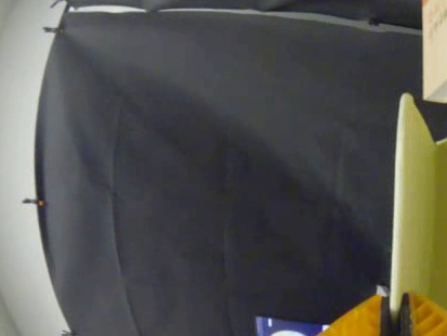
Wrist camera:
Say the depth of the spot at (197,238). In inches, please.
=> Roughly 42 inches from the viewpoint.
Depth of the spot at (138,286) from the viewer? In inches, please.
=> Looks like 45 inches.
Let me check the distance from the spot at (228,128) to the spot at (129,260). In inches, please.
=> Roughly 24 inches.
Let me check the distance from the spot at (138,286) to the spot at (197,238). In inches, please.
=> Best guess: 13 inches.
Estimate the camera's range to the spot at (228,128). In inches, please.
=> I'd estimate 39 inches.
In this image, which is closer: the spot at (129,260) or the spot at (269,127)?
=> The closer one is the spot at (269,127).
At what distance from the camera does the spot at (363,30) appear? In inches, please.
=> I'd estimate 33 inches.
